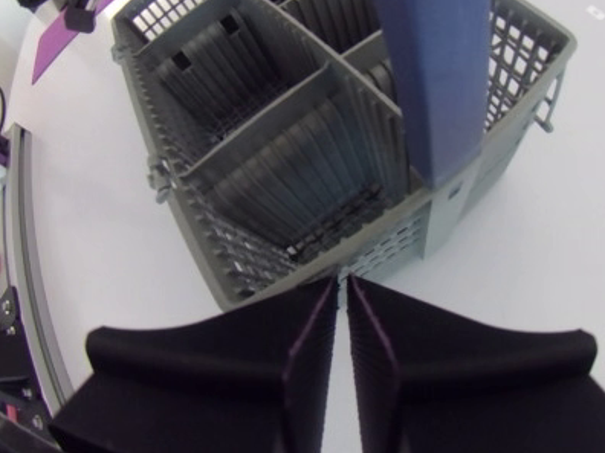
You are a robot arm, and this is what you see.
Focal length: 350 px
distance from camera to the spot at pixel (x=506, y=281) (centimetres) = 17
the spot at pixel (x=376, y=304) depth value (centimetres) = 7
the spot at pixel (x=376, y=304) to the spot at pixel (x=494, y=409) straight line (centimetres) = 4
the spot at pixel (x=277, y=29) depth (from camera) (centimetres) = 16
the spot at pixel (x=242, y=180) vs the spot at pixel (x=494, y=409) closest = spot at pixel (x=494, y=409)
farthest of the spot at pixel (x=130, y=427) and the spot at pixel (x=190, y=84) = spot at pixel (x=190, y=84)
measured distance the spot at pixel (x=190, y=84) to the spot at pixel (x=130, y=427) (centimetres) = 22
